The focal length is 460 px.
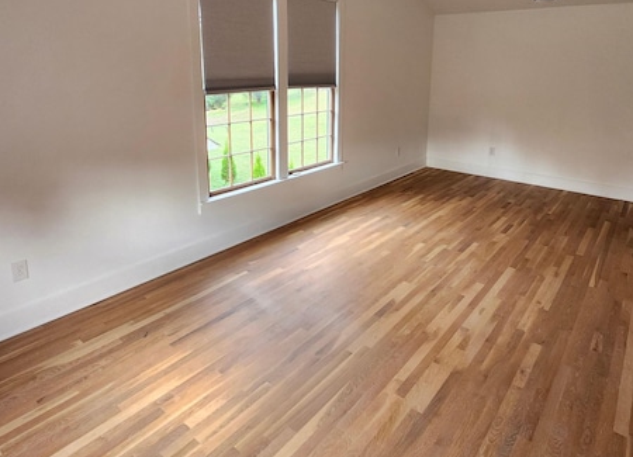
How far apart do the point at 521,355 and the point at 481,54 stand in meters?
4.84

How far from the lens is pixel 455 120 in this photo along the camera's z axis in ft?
21.7

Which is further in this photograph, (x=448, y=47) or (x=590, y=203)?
(x=448, y=47)

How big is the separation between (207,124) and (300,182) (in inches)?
50.5

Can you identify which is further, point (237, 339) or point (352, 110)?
point (352, 110)

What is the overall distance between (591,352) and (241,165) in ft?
9.58

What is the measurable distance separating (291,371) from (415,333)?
80cm

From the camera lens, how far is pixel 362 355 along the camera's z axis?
258 cm

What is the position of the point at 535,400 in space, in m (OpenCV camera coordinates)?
(1.06, 0.83, 2.24)

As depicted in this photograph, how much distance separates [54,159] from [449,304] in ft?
8.67

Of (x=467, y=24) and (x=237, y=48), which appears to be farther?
(x=467, y=24)

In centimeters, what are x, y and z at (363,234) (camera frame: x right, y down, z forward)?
(45, 5, 433)

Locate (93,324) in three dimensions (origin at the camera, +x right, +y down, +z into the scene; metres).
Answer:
(-1.37, 0.59, 2.89)

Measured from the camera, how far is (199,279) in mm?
3457

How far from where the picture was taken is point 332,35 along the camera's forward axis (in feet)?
15.0

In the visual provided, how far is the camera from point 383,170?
5.97 m

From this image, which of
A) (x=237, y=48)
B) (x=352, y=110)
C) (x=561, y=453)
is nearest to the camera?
(x=561, y=453)

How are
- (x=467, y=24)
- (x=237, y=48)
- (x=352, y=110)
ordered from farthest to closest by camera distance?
(x=467, y=24), (x=352, y=110), (x=237, y=48)

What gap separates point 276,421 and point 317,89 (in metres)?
3.43

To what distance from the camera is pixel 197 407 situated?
2211 mm

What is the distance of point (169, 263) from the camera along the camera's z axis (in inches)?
140

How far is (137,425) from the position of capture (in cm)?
211

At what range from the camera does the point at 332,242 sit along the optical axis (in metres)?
4.14
